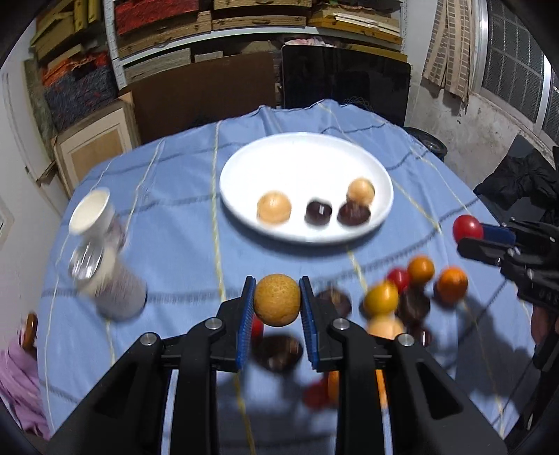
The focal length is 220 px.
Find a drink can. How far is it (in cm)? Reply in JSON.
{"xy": [108, 284], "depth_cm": 15.4}
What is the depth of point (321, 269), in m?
0.242
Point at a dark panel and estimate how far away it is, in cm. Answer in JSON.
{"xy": [345, 81], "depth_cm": 103.6}
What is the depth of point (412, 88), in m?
1.148
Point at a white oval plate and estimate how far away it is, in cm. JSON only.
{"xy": [300, 154], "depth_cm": 38.3}
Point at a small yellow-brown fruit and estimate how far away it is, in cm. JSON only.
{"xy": [277, 300], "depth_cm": 10.2}
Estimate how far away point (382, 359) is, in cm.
6.2
